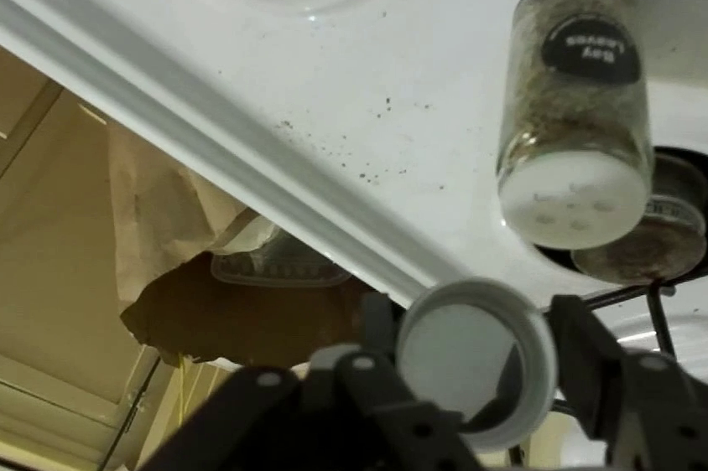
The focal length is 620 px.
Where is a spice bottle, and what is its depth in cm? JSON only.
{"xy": [574, 159], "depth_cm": 15.8}
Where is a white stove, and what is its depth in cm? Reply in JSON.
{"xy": [316, 92], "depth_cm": 27.4}
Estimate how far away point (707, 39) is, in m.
0.22
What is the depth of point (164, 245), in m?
0.48
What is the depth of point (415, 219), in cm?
33.7
